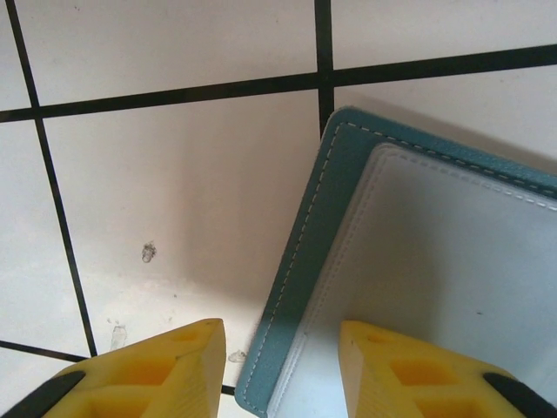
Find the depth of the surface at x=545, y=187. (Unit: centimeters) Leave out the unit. 7.4
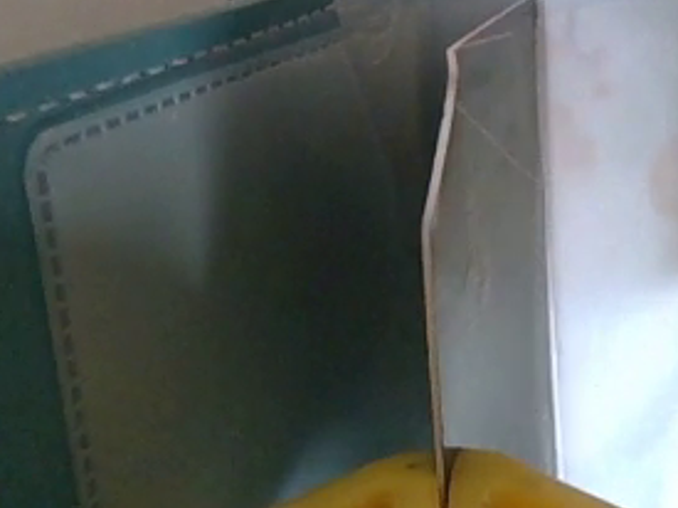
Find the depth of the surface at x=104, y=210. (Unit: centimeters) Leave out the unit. 9.6
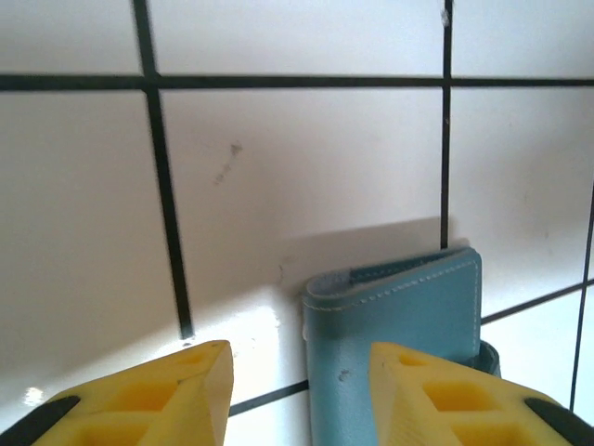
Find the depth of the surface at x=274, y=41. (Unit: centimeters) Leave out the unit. 10.3
